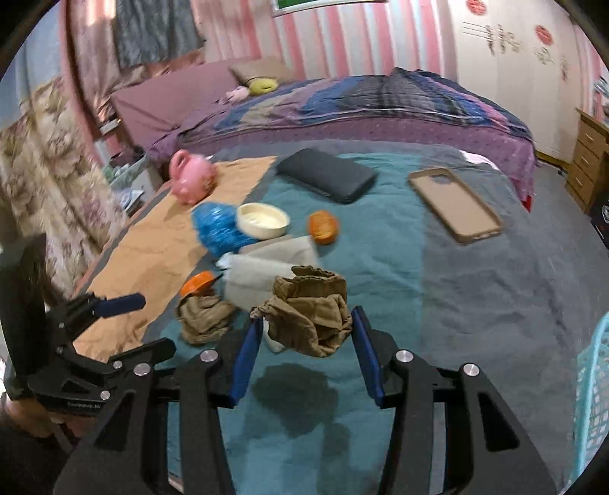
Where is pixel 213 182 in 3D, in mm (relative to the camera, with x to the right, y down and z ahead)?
(-168, -123, 396)

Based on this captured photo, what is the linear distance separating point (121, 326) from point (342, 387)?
254mm

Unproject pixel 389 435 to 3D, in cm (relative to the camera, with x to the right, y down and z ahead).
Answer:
(5.4, 11.8, 10.8)

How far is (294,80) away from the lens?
223.3 centimetres

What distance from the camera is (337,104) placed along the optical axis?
79.7cm

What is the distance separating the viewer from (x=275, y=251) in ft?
0.649

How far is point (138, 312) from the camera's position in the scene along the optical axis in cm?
21.5

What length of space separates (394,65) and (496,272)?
8.941ft

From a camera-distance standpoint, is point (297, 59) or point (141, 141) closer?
point (141, 141)

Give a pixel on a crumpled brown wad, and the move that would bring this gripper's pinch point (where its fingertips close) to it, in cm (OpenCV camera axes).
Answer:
(310, 312), offset (0.2, -0.5, -1.1)

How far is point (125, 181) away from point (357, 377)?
152.3cm

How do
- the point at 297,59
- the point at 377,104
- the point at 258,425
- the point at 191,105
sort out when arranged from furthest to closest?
1. the point at 297,59
2. the point at 191,105
3. the point at 377,104
4. the point at 258,425

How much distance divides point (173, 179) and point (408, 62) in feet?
8.879

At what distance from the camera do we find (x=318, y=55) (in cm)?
200.1

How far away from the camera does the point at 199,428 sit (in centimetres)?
4.1

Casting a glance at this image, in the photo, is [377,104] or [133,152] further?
[133,152]

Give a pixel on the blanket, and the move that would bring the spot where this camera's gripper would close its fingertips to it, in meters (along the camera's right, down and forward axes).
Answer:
[419,305], offset (0.094, 0.010, 0.047)

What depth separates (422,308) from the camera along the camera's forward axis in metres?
0.173

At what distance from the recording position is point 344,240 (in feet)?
0.811
